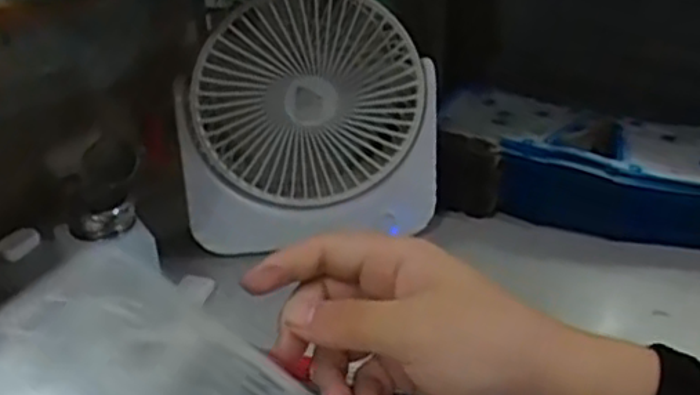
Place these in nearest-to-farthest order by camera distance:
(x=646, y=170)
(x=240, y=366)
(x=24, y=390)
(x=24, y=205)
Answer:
(x=24, y=390) → (x=240, y=366) → (x=646, y=170) → (x=24, y=205)

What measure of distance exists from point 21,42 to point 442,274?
0.666 feet

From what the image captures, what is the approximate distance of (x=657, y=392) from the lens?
33.4cm

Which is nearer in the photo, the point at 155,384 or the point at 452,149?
the point at 155,384

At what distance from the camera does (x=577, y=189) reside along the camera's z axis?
657 mm

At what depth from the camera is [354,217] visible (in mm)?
643

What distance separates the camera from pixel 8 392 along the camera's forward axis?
12.64 inches

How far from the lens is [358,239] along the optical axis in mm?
379

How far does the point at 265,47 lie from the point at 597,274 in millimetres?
301

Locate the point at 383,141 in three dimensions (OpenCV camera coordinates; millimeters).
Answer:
(25, -42, 616)

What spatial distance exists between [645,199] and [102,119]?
494mm

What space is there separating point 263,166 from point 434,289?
298mm

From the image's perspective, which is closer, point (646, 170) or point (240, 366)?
point (240, 366)

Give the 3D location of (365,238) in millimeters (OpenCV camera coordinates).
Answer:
(7, 19, 378)

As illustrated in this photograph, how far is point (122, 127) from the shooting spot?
77.8 centimetres

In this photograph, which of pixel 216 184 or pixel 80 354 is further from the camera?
pixel 216 184

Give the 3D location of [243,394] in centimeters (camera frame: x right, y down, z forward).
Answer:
(-4.5, 8.4, 35.0)

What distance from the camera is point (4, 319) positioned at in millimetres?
346

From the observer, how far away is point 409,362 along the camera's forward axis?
34.2cm

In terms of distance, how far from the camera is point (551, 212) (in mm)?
668

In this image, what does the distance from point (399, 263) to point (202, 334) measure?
9.3cm

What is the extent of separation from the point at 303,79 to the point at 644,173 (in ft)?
0.93

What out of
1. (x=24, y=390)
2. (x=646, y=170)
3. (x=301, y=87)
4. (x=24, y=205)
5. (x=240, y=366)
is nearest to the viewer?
(x=24, y=390)
